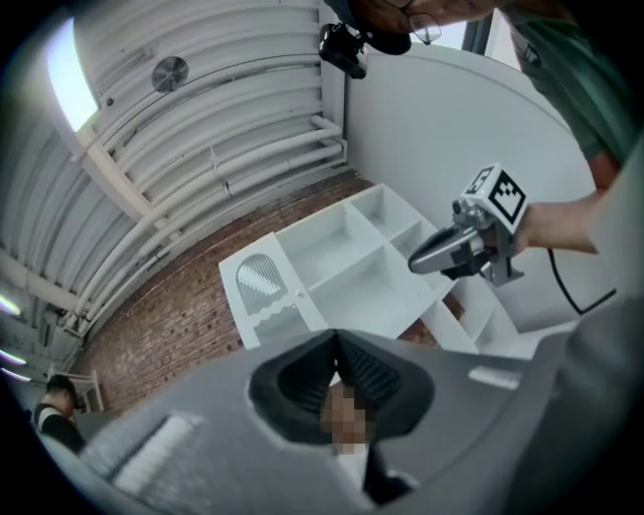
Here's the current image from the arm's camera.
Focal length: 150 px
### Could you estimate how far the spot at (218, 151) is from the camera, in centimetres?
roughly 98.0 cm

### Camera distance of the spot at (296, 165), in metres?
roughly 1.093 m

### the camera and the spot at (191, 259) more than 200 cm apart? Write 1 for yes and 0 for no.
0

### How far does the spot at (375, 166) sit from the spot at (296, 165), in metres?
roughly 0.667 m

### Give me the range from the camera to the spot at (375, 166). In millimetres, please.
roughly 1153 mm

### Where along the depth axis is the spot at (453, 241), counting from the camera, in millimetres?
roughly 180 mm

